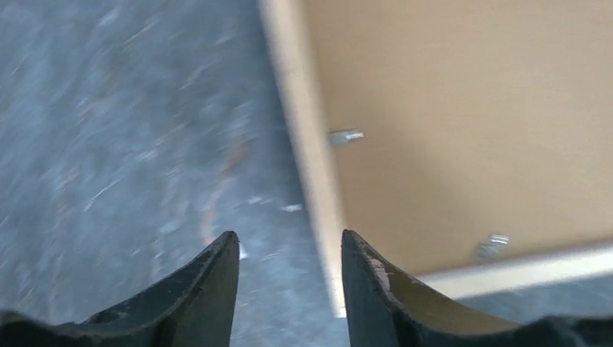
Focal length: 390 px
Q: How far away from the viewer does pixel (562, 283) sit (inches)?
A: 10.1 inches
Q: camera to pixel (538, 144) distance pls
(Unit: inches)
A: 9.0 inches
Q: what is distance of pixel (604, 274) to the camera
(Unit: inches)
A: 9.9 inches
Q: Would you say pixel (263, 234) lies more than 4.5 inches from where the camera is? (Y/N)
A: Y
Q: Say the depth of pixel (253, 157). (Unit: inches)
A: 9.4 inches
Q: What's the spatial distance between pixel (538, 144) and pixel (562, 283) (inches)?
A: 3.8 inches
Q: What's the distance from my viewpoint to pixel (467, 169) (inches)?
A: 9.4 inches
